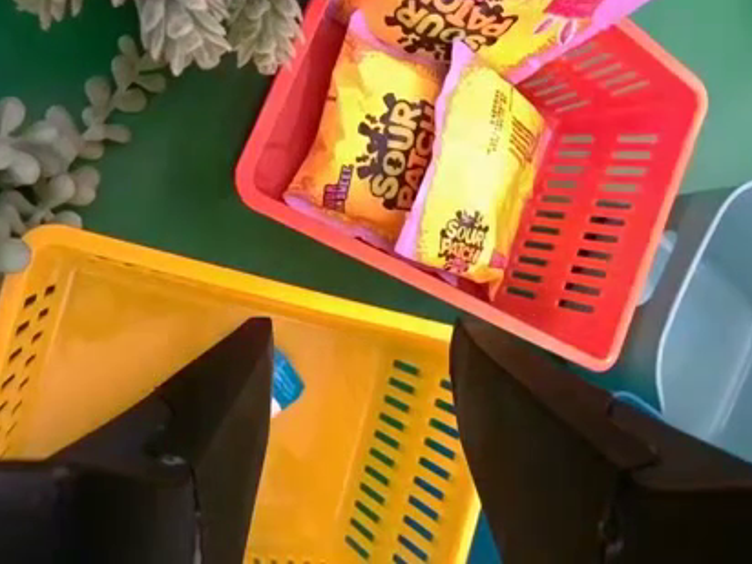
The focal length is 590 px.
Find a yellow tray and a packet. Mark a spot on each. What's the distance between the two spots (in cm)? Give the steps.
Yellow tray: at (115, 309), depth: about 19.6 cm
Packet: at (355, 183), depth: about 20.1 cm
Gap across the image: about 9.0 cm
Depth gap = 20.1 - 19.6 = 0.5 cm
Straight-line distance = sqrt(gap across the image^2 + depth gap^2) = sqrt(9.0^2 + 0.5^2) = 9.0 cm
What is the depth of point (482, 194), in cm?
21.2
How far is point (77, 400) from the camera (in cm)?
19.3
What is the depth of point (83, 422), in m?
0.19
